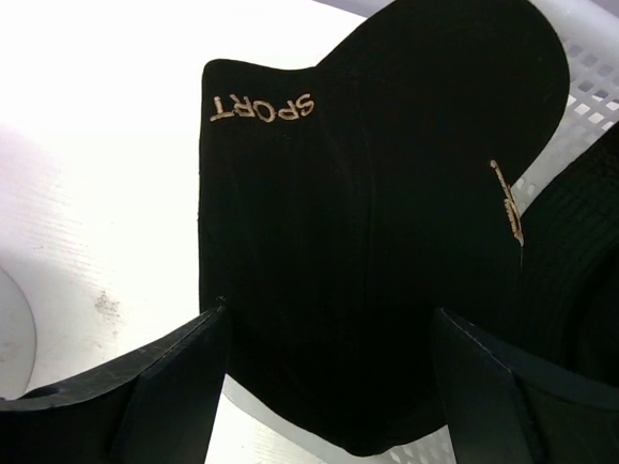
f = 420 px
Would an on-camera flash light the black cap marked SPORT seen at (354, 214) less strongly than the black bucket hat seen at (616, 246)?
no
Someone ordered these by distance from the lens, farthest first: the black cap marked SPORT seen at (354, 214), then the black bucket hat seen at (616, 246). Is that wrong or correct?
wrong
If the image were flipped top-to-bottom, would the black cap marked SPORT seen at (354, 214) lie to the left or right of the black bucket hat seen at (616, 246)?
left
